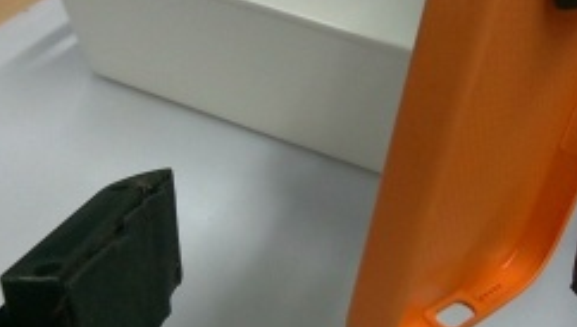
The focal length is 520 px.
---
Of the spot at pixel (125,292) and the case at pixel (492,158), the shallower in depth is the spot at pixel (125,292).
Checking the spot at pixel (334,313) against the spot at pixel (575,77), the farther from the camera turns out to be the spot at pixel (334,313).
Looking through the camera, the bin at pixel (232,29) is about 10.7 in away.
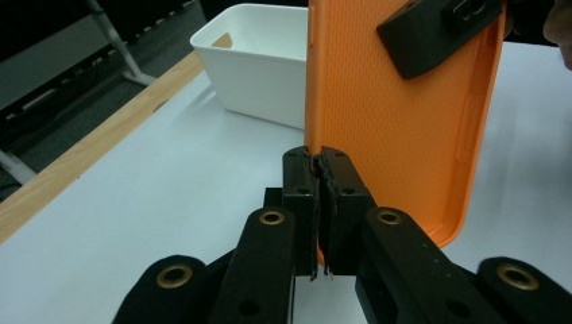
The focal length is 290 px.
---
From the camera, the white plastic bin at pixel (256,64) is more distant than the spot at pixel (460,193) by 5.3 in.
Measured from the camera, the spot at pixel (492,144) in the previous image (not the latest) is 4.2 in away.
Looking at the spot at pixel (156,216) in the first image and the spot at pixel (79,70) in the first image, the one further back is the spot at pixel (79,70) in the first image.
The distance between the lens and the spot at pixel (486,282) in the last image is 2.1 in.
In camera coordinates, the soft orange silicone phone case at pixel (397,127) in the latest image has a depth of 4.4 in.
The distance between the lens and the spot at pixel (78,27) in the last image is 56.1 in.
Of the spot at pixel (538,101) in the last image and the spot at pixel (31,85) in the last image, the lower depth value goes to the spot at pixel (538,101) in the last image.
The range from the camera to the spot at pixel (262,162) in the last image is 12.2 in.
